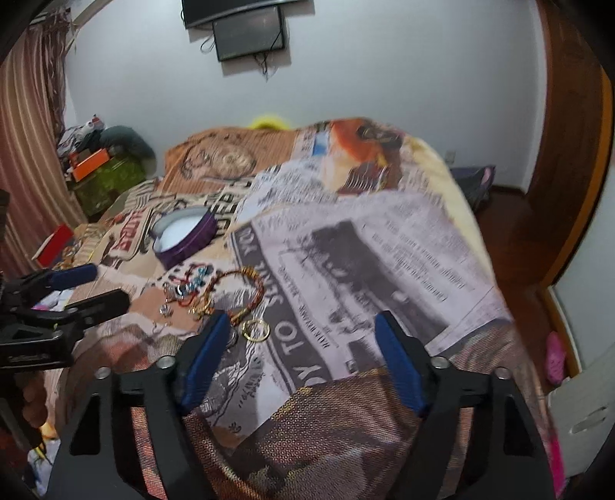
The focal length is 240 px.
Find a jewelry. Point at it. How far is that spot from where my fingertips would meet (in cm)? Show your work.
Where the fingertips would meet: pixel (301, 320), depth ≈ 12.9 cm
Jewelry: pixel (246, 323), depth ≈ 16.9 cm
Ahead = object depth - fingertip depth = 16.9 - 12.9 = 4.0 cm
Right of the fingertips ≈ -4.1 cm
Down from the fingertips ≈ 1.5 cm
Distance = √(ahead² + right² + down²) = √(4.0² + (-4.1)² + 1.5²) = 5.9 cm
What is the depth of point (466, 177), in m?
1.142
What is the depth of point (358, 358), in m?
0.145
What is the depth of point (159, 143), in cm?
138.8
